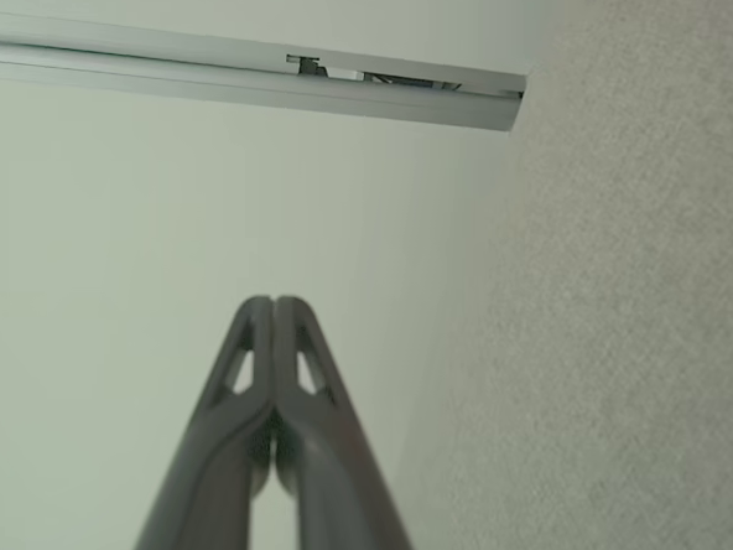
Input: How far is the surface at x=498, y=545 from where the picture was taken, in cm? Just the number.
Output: 33.1
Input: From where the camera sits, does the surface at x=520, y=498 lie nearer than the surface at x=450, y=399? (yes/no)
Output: Yes.
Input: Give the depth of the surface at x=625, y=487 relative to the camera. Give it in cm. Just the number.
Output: 23.8
